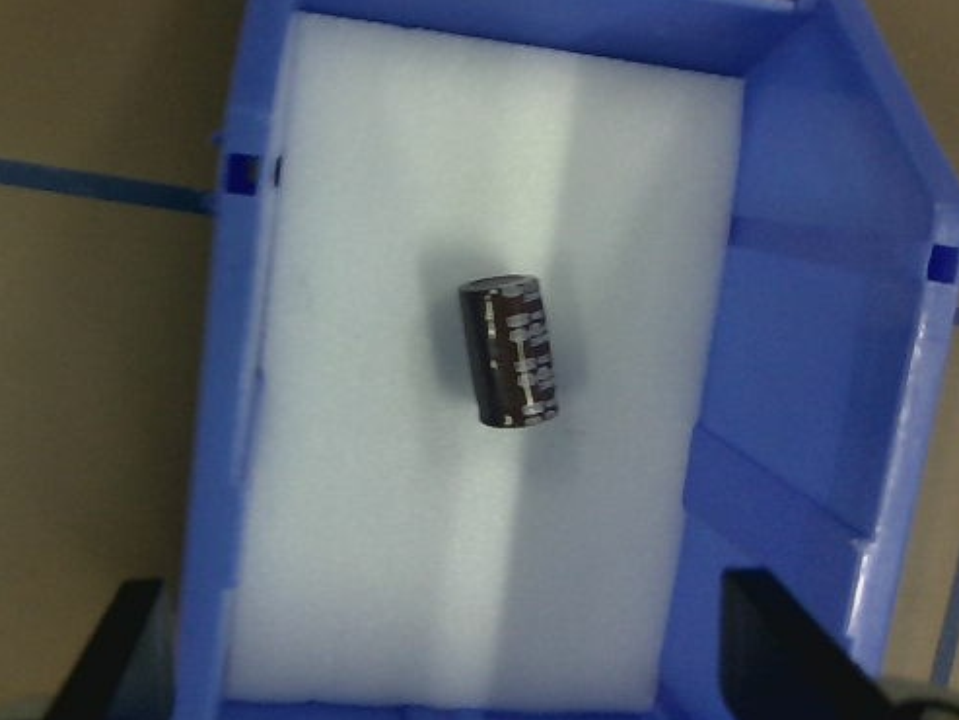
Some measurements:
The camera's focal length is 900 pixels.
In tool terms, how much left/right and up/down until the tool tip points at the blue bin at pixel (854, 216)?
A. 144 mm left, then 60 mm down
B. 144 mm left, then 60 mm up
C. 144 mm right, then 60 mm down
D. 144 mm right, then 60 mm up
D

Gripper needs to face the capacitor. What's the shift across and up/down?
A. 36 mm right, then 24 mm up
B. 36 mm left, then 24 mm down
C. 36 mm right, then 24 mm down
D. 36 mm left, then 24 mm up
A

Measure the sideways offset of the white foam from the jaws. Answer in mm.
16 mm right

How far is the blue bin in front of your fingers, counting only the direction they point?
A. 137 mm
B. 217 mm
A

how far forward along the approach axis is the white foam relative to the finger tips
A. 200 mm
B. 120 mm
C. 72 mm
A

